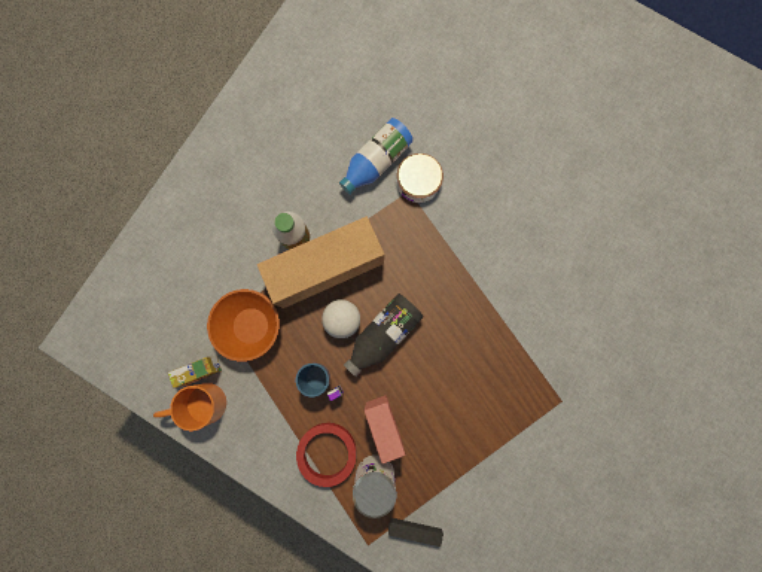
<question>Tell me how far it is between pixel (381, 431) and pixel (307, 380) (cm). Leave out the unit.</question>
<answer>18.5</answer>
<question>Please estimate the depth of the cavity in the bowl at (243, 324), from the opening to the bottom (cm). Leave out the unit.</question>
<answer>4.8</answer>
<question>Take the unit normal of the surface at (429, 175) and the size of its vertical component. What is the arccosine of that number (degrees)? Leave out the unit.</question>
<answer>0</answer>
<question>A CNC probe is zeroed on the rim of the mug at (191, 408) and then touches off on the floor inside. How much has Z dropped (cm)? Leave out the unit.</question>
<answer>6.4</answer>
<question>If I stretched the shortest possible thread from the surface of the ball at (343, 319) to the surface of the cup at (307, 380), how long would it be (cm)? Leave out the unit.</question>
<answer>5.1</answer>
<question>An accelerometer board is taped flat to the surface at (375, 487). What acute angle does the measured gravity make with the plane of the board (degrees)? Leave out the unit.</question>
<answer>90</answer>
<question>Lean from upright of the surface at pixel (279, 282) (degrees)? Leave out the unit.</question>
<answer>90</answer>
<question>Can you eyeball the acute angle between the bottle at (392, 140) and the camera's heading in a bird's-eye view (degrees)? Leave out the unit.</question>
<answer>42</answer>
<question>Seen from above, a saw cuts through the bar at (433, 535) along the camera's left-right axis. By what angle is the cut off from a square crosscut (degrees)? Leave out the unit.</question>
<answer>79</answer>
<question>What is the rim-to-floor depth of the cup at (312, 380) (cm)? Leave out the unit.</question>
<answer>6.9</answer>
